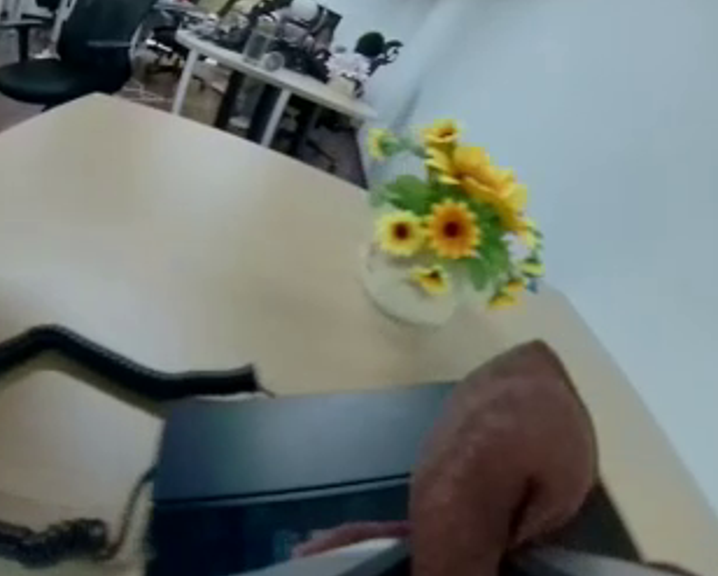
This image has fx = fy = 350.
Looking through the camera, the cloth located at <497, 472> is about 0.09 m away.
The vector from the phone located at <292, 458> to the point at <507, 327> has a length of 0.39 m.
The cloth located at <497, 472> and the point at <642, 453> are 0.45 m apart.
